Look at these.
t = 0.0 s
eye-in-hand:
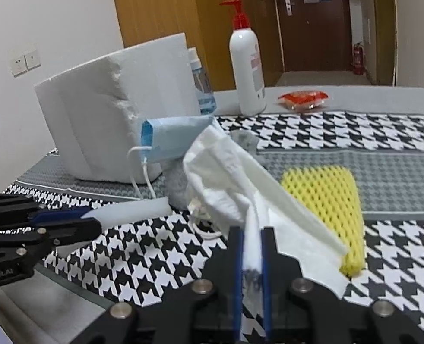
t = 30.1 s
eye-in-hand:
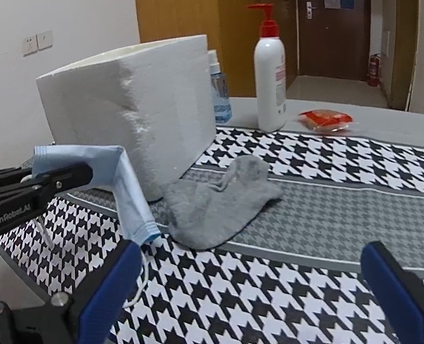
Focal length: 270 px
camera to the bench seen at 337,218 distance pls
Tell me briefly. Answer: Depth: 9.1 in.
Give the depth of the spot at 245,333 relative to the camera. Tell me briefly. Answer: The camera is 6.2 in from the spot at 245,333.
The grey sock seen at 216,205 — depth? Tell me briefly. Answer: Estimated at 10.5 in.
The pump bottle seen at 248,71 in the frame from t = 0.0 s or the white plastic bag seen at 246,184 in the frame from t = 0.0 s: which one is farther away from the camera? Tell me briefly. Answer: The pump bottle is further away.
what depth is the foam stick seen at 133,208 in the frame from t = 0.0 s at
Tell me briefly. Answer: Depth: 8.1 in.
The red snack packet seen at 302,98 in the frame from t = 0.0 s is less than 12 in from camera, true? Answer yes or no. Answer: no
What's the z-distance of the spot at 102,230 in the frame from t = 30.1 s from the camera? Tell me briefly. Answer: The spot at 102,230 in the frame from t = 30.1 s sits about 10.6 in away.
